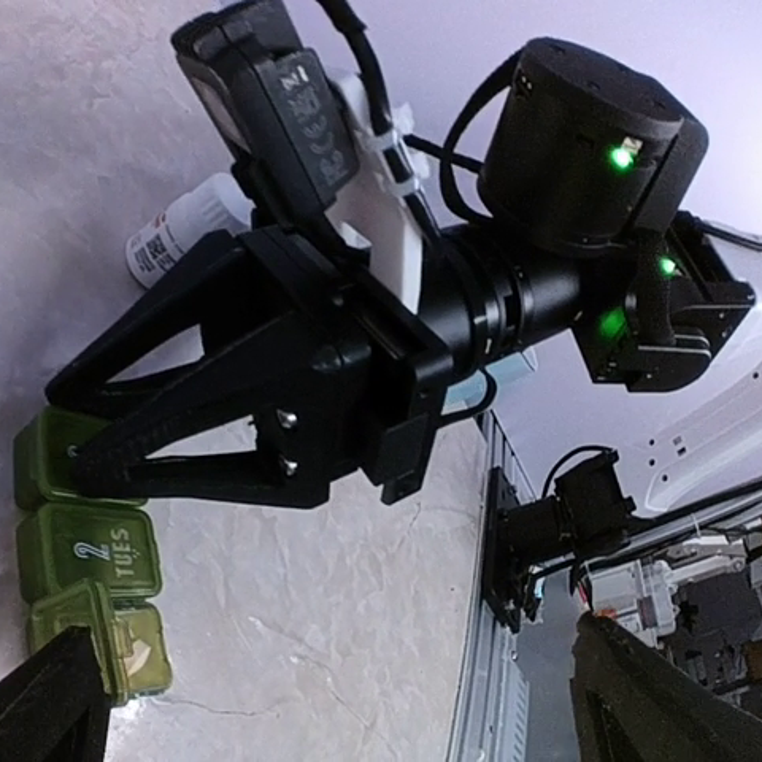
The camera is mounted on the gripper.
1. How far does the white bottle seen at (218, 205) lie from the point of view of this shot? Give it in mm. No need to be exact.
approx. 222 millimetres
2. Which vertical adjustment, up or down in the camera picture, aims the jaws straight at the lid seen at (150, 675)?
down
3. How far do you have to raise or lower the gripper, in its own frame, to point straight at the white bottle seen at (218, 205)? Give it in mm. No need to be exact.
up: 55 millimetres
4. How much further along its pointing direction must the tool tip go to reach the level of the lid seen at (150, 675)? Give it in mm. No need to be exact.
approx. 29 millimetres
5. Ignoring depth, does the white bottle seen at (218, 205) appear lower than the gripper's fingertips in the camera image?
no
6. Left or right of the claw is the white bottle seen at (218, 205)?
left
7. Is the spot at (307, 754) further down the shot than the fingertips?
yes
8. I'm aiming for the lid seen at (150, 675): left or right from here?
left
